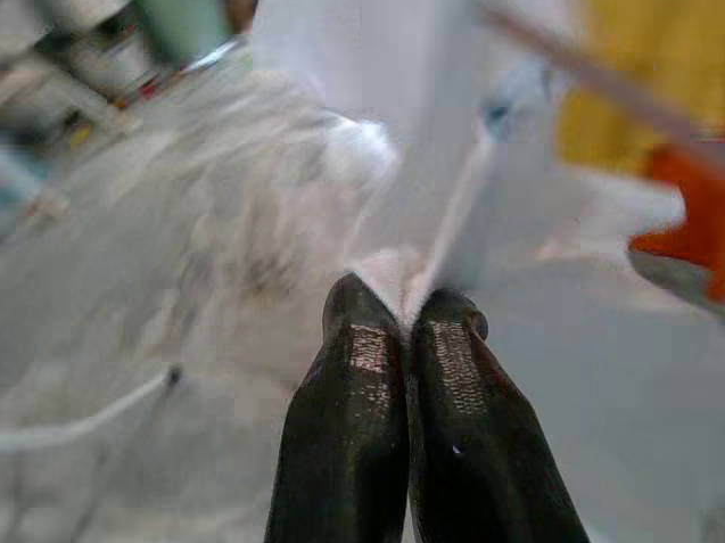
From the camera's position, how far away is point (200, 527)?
79.7cm

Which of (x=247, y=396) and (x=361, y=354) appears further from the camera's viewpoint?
(x=247, y=396)

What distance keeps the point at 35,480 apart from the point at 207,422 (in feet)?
1.140

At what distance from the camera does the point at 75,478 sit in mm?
886

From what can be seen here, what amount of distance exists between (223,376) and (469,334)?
97.1cm

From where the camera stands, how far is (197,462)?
861mm

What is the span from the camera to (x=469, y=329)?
0.072 m

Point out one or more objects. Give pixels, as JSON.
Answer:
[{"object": "white garment", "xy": [396, 90]}]

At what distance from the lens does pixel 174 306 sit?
3.730 feet

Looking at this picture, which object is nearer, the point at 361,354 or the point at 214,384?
the point at 361,354

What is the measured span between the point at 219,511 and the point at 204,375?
0.278 metres

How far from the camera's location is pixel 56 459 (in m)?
0.920

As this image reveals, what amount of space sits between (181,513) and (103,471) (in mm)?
196

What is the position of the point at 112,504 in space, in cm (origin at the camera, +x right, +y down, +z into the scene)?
(-45.8, 42.7, 84.4)

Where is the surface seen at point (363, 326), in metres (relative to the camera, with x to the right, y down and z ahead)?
(0.000, 0.008, 0.072)

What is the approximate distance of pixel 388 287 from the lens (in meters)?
0.089

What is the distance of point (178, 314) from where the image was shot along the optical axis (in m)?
1.116
